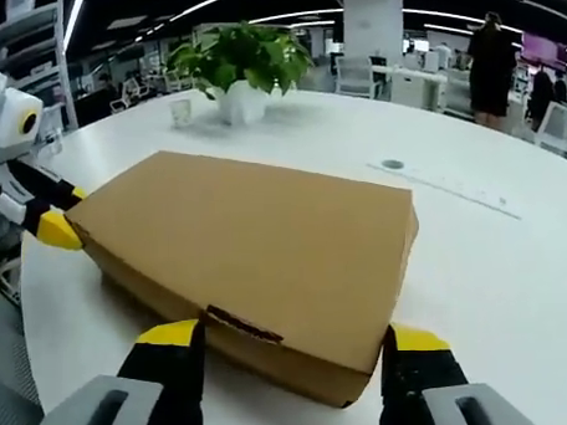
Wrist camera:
Camera distance of the surface at 244,49?
55.3 cm
Camera distance of the potted plant located at 239,70?
57.1 cm
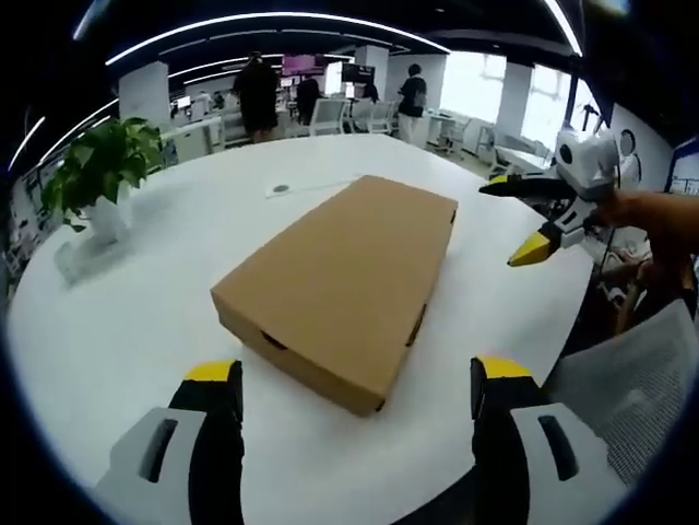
Camera distance of the closed shoe box located at 347,282?
18.1 cm
Camera distance of the surface at 185,179?
57.8 cm
